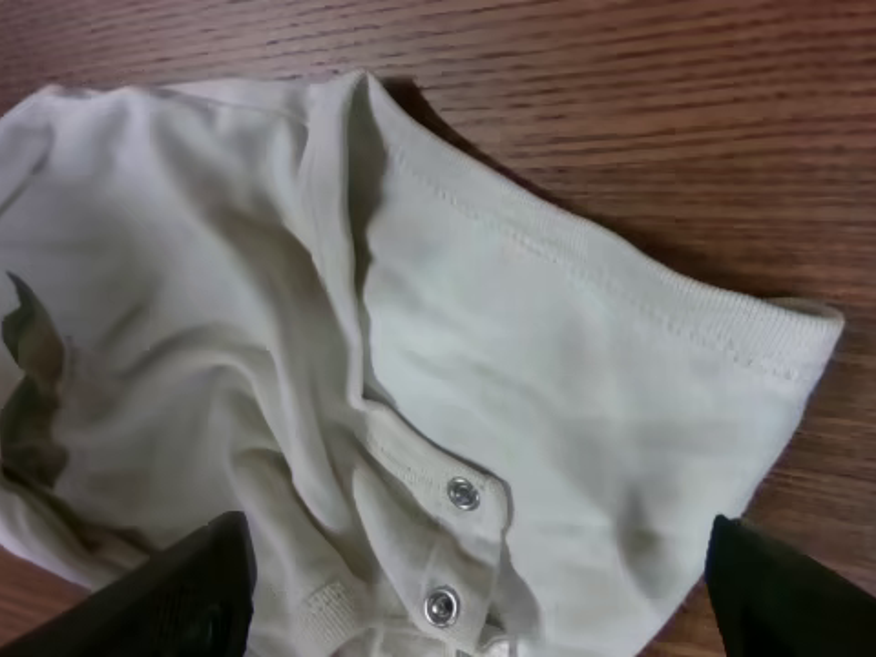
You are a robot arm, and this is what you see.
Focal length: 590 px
> Report the white garment at column 360, row 331's offset above or below the gripper's aim line in the end effector's frame. Report lengths in millimeters. Answer in a sentence.
Seen from the wrist camera, the white garment at column 360, row 331 sits off the gripper axis vertically, at 3 mm up.
> Tell me whether the jaws would still fall short of the white garment at column 360, row 331 once pushed 30 mm along their axis.
Yes.
> How far do the fingertips need to slide left or right to match up with the white garment at column 360, row 331 (millimeters)? Answer in a sentence.
I need to move sideways to line up with the white garment at column 360, row 331, and the move is 37 mm left.
